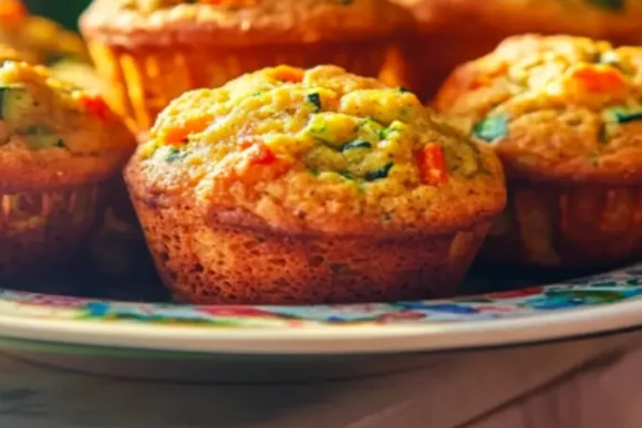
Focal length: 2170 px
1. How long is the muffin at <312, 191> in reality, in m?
0.074
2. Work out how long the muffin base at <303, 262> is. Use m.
0.061
